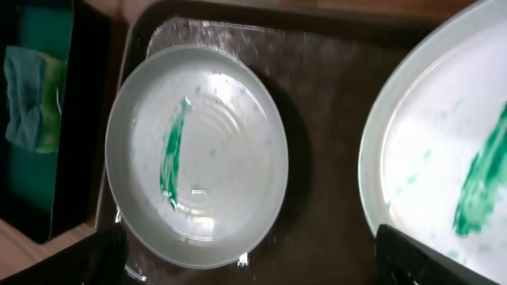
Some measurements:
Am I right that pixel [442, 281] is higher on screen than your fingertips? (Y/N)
N
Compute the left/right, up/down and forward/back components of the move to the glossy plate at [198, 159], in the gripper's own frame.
left: 0.048 metres; down: 0.040 metres; forward: 0.131 metres
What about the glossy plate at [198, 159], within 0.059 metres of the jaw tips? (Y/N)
N
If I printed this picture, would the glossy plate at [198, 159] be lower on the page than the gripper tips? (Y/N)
N
